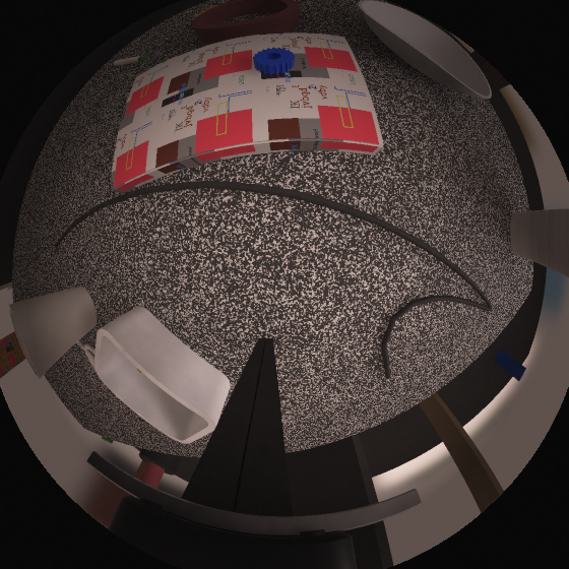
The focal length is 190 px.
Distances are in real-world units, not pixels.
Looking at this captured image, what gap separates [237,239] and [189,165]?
0.057 metres

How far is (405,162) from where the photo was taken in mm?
88

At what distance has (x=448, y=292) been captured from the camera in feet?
0.362

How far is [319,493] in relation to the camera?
46.8 centimetres

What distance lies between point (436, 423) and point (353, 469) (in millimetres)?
1124

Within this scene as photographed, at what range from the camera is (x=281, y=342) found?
0.394 feet

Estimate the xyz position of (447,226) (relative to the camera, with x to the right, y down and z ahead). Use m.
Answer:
(0.121, -0.043, 0.097)

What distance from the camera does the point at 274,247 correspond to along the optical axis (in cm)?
10.5

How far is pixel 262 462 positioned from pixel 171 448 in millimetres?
317

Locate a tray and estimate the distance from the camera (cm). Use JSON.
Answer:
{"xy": [165, 371], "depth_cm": 9.2}

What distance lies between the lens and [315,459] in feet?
2.200

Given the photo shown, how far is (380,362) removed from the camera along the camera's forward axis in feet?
0.411

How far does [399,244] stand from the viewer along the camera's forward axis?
0.103 metres

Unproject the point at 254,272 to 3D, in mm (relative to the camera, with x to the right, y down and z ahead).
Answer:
(-17, -7, 108)

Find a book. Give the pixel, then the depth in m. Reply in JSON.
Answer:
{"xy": [243, 107], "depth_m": 0.070}

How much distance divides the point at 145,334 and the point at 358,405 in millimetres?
183
